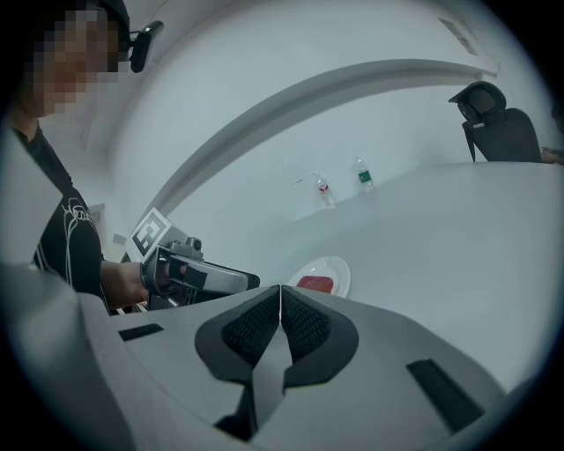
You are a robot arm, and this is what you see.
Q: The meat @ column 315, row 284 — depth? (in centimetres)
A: 21.6 centimetres
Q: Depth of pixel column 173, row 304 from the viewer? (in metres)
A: 0.126 metres
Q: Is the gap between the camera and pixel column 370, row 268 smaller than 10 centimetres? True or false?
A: false
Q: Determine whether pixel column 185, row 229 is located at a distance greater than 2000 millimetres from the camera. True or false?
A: false
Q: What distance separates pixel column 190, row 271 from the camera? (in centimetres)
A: 13.1 centimetres
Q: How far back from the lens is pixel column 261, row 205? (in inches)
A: 35.8 inches
